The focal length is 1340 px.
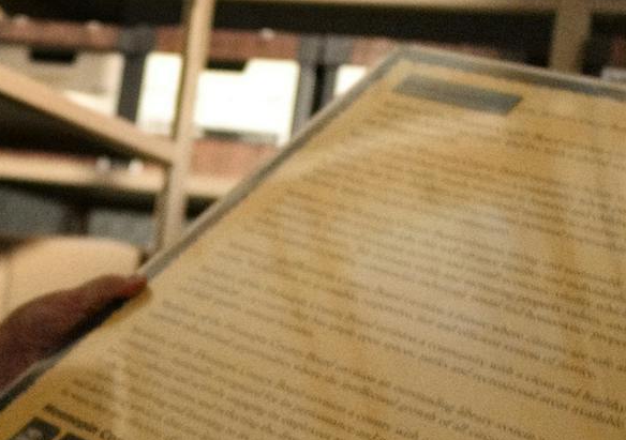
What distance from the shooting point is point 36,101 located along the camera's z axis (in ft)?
5.60

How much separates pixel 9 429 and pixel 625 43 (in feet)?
5.40

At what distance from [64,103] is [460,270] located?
0.91m

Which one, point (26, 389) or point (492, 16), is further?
point (492, 16)

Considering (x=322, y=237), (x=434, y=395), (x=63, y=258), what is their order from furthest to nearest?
(x=63, y=258) > (x=322, y=237) > (x=434, y=395)

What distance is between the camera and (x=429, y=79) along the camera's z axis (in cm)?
123

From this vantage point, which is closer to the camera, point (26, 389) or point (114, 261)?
point (26, 389)

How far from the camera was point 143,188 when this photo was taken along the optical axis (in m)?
2.48

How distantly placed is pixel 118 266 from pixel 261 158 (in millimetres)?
406

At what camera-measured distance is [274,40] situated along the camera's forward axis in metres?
2.57

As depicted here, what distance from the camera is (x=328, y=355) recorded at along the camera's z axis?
99 cm

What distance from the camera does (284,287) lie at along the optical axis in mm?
1072

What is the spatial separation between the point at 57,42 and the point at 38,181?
286 mm

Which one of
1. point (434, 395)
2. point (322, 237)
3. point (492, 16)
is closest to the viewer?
point (434, 395)

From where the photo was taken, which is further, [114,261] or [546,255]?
[114,261]

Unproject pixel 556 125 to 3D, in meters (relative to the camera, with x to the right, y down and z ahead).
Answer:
(0.20, -0.08, 1.14)

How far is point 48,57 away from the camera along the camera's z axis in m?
2.73

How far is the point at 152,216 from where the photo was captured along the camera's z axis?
318 centimetres

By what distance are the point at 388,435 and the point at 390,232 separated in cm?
22

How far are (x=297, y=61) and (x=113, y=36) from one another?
38 centimetres

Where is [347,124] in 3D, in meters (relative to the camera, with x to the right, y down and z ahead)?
(0.03, -0.09, 1.22)

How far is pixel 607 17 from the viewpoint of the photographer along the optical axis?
2463 mm

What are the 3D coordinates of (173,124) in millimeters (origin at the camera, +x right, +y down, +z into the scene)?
(-231, -158, 2202)
